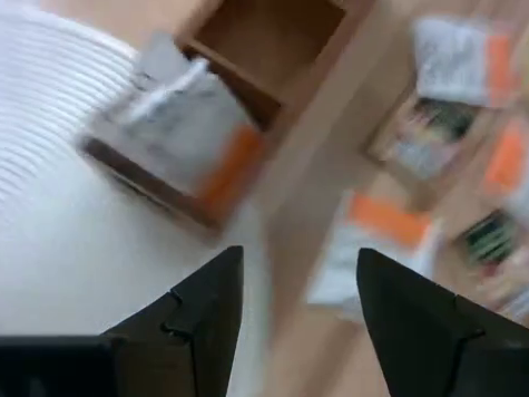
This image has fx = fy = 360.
Can you tell if your hand is to the right of the orange-and-white sachet? Answer: yes
In the wrist camera image, does the orange-and-white sachet need to be moved right or left to be at the white disc? Answer: left
Measured from the white disc, is the orange-and-white sachet up or down in the camera frame? Answer: up
Advancing 58 mm: do the gripper fingertips stop short of the white disc? Answer: yes
